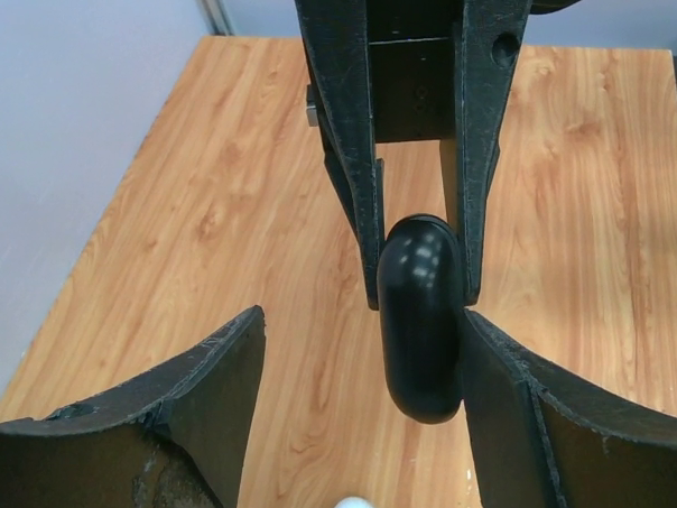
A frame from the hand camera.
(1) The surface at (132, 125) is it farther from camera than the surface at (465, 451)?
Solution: Yes.
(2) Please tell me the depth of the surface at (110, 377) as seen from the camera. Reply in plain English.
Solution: The camera is 52.4 cm from the surface at (110, 377).
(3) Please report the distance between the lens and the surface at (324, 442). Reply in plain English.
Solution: 45.4 cm, roughly.
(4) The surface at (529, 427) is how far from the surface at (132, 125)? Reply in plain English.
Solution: My estimate is 70.8 cm.
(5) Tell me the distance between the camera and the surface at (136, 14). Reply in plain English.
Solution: Around 66.5 cm.
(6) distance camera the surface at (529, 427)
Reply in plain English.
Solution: Roughly 8.3 cm from the viewpoint.
